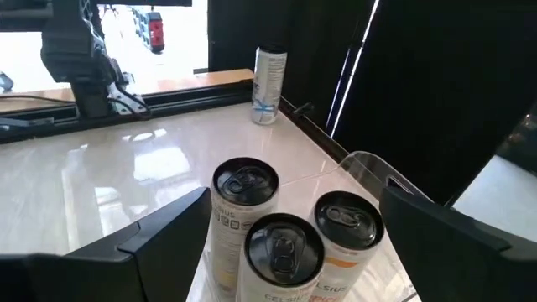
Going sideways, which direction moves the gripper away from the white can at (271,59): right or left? Right.
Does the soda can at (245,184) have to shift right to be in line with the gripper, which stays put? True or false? True.
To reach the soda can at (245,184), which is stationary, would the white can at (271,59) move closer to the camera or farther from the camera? Closer.
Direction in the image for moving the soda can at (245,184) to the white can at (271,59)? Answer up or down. Up.
